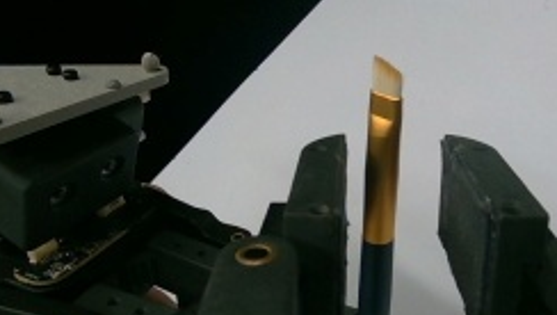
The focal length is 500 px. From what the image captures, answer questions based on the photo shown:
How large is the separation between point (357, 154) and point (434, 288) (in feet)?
0.42

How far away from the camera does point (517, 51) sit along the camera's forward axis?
296 mm

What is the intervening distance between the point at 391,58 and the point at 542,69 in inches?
5.29

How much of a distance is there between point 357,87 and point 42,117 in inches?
10.81

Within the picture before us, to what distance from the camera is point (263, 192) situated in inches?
15.08

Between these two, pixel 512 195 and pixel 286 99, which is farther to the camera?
pixel 286 99

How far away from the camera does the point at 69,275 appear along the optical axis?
164 millimetres

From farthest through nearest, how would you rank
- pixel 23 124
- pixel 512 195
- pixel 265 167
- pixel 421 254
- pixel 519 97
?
pixel 265 167
pixel 519 97
pixel 421 254
pixel 23 124
pixel 512 195

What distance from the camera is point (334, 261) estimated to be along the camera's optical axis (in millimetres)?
76

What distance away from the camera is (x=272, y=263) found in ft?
0.23

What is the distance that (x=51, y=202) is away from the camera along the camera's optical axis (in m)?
0.17

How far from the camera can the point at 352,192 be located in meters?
0.31

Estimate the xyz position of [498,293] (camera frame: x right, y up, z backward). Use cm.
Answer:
(3.3, -2.1, -7.1)

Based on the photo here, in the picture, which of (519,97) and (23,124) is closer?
(23,124)

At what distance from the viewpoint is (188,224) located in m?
0.19

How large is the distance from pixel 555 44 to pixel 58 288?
0.28 m

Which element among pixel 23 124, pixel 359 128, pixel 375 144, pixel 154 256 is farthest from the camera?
pixel 359 128

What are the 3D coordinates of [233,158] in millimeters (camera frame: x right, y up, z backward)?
(-37, -1, -450)

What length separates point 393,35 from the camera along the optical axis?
40.6cm

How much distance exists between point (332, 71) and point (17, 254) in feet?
1.02

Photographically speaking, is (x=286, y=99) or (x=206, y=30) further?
(x=206, y=30)

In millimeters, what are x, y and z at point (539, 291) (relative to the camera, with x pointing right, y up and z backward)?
(36, -19, -65)

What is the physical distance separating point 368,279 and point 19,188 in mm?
105
